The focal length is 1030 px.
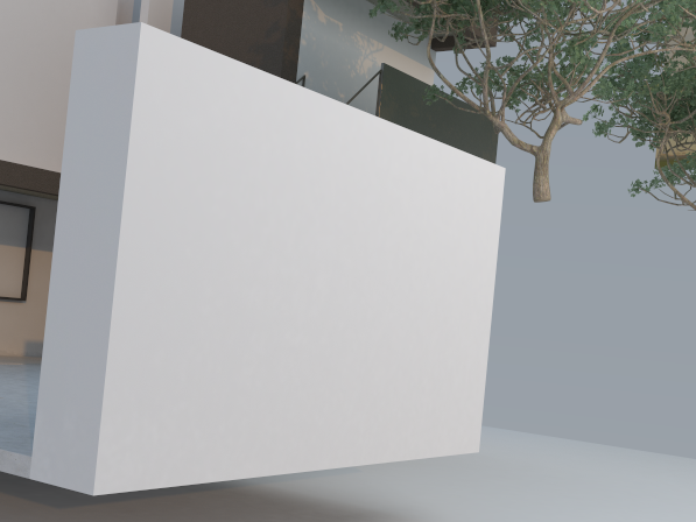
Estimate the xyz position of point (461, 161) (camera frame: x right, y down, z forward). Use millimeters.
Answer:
(865, -762, 7956)

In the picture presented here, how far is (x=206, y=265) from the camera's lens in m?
5.61

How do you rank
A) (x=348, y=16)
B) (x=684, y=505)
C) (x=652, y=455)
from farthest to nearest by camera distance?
(x=652, y=455) > (x=348, y=16) > (x=684, y=505)

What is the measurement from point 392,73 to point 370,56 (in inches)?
70.0

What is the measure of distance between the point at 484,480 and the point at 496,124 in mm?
3890

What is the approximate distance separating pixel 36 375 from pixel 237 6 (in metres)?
5.49

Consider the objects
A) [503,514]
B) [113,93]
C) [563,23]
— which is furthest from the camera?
[563,23]

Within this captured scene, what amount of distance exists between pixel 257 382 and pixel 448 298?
7.63 feet

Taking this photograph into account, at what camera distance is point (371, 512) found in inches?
345

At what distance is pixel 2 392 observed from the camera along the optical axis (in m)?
8.36

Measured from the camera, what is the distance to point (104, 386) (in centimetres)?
503

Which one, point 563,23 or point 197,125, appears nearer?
point 197,125

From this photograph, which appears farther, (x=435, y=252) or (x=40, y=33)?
(x=40, y=33)

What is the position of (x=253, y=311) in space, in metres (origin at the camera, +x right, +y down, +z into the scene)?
(-0.55, 0.30, 5.96)

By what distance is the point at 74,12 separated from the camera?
566 inches

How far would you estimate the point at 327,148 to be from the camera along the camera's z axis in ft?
21.3

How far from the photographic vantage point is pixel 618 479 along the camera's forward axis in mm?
12593

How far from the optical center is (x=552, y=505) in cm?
1013

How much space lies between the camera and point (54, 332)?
5.27 meters

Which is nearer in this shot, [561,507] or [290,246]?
[290,246]

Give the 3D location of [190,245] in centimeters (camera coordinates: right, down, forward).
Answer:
(-84, -8, 550)

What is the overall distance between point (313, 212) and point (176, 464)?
1.81 metres

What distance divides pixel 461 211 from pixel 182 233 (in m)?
3.11
